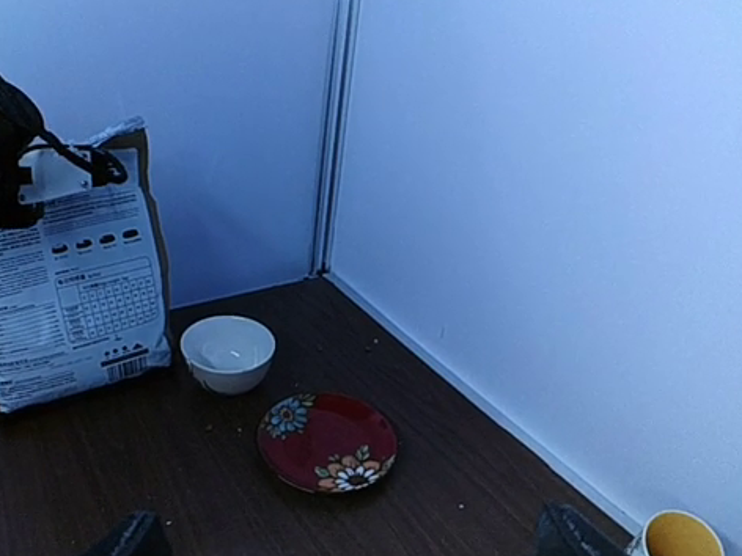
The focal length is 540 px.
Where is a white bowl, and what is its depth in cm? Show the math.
Pixel: (228, 349)
Edge pixels: (184, 355), (272, 355)
Apparent size = 272 - 184 = 88 px
True size ≈ 10.9 cm
Distance = focal length × true size / apparent size = 540 × 10.9 / 88 = 66.9 cm
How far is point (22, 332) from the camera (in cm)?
50.8
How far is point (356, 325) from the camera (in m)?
0.82
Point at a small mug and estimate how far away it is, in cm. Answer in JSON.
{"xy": [678, 548], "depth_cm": 37.1}
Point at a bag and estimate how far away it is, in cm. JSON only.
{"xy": [63, 300], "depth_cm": 53.1}
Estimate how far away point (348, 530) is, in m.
0.49
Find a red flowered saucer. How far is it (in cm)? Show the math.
Pixel: (326, 442)
Edge pixels: (258, 443), (396, 443)
Apparent size = 396 - 258 = 138 px
True size ≈ 15.6 cm
Distance = focal length × true size / apparent size = 540 × 15.6 / 138 = 61.0 cm
